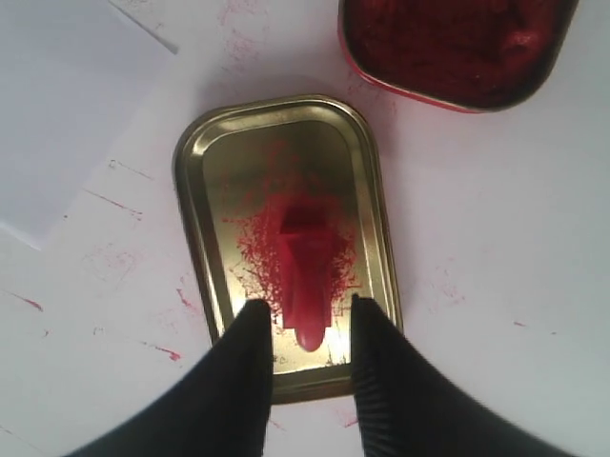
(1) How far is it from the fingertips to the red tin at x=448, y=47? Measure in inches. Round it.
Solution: 5
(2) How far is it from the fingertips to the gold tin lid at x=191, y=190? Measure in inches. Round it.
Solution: 4
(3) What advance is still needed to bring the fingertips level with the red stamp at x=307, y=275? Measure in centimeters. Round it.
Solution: 6
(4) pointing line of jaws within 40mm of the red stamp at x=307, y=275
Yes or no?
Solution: Yes.
